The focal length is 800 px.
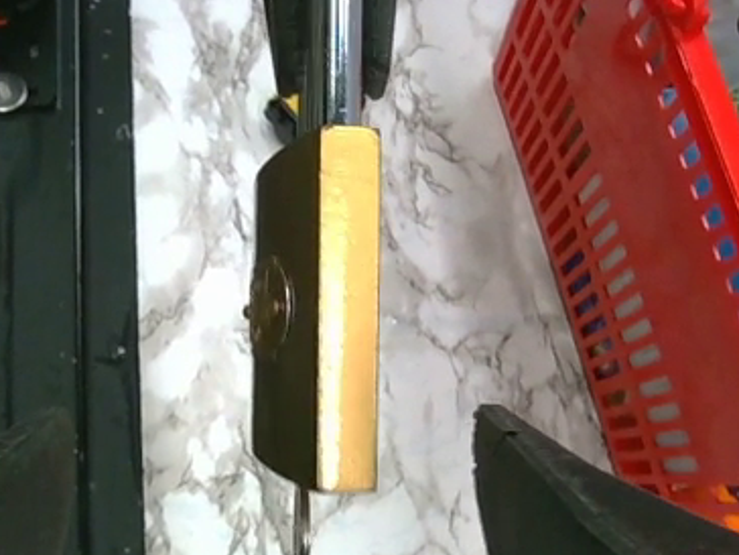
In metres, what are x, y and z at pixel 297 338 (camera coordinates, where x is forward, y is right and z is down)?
(0.117, -0.011, 0.009)

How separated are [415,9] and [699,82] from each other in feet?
1.03

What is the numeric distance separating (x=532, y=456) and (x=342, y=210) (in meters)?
0.04

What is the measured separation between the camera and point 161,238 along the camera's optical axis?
519 millimetres

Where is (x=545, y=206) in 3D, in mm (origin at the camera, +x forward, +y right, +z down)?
(557, 118, -48)

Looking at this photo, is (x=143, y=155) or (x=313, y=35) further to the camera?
(x=143, y=155)

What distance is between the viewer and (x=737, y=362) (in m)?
0.37

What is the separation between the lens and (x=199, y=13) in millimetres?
578

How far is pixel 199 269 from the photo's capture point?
1.699ft

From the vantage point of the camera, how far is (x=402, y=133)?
0.58 m

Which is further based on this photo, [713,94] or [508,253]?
[508,253]

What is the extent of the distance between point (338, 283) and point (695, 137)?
0.28 m

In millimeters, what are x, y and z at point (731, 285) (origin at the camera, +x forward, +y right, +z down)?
(365, 160, 4)

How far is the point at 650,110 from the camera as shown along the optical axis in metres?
0.40

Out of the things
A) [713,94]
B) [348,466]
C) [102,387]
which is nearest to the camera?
[348,466]

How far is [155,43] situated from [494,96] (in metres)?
0.25

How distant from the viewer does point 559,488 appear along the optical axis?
0.339 ft

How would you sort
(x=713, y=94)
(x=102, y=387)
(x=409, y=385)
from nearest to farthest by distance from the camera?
(x=713, y=94) → (x=102, y=387) → (x=409, y=385)

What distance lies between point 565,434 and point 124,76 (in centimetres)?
38.7

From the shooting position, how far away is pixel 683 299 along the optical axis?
1.335 feet

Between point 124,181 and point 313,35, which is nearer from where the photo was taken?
point 313,35

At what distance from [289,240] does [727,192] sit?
10.54 inches

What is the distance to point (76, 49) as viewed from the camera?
0.55 m
